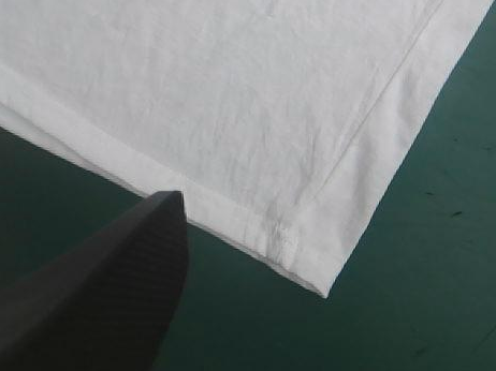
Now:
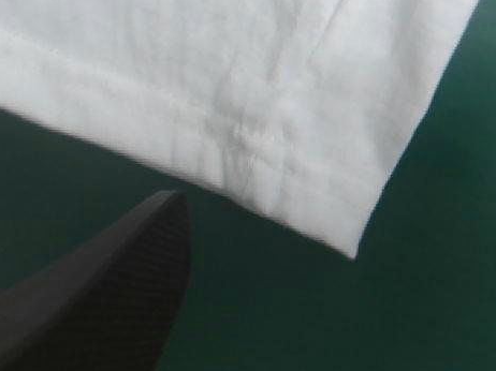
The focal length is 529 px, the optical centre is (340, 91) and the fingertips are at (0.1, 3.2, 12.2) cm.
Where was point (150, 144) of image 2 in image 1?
[234, 232]
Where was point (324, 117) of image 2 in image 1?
[318, 225]
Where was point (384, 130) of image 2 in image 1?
[347, 235]
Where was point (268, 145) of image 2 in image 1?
[291, 236]
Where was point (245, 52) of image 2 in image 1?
[284, 190]
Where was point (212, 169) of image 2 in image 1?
[261, 246]
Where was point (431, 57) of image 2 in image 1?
[370, 201]
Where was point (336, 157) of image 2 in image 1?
[322, 246]
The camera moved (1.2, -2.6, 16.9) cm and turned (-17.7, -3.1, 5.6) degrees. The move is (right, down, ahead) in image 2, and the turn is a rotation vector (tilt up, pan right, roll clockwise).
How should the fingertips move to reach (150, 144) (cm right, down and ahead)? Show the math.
Same point in image 1: (234, 232)
Lens distortion: small
Without the rotation = (234, 232) rotated by (17.7, 3.1, -5.6) degrees = (273, 73)
Parallax in x = 273 - 150 = 123 px
Pixels from centre = 273 - 340 = -67 px
Depth = (focal length * move right - pixels from centre * move ahead) / parallax = (529 * 1.2 - (-67) * 16.9) / 123 = (634.8 - (-1132.3)) / 123 = 1767.1 / 123 = 14.4 cm
Right of the camera = (x - centre x) * depth / focal length = (150 - 340) * 14.4 / 529 = -5.2 cm
Down from the camera = (y - centre y) * depth / focal length = (144 - 91) * 14.4 / 529 = 1.4 cm
From the fingertips = (right, down, depth) - fingertips = (-5.2, 1.4, 14.4) - (0.1, 3.2, 12.2) = (-5.3, -1.8, 2.2) cm
Between the fingers? no
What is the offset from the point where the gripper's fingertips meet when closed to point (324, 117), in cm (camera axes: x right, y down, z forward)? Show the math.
Same point in image 1: (318, 225)
Lens distortion: small
Without the rotation = (318, 225) rotated by (17.7, 3.1, -5.6) degrees = (352, 59)
Parallax in y = 59 - 117 = -58 px
Pixels from centre = 59 - 91 = -32 px
Depth = (focal length * move down - pixels from centre * move ahead) / parallax = (529 * (-2.6) - (-32) * 16.9) / (-58) = (-1375.4 - (-540.8)) / (-58) = -834.6 / (-58) = 14.4 cm
Right of the camera = (x - centre x) * depth / focal length = (324 - 340) * 14.4 / 529 = -0.4 cm
Down from the camera = (y - centre y) * depth / focal length = (117 - 91) * 14.4 / 529 = 0.7 cm
From the fingertips = (right, down, depth) - fingertips = (-0.4, 0.7, 14.4) - (0.1, 3.2, 12.2) = (-0.5, -2.5, 2.2) cm
Between the fingers? no
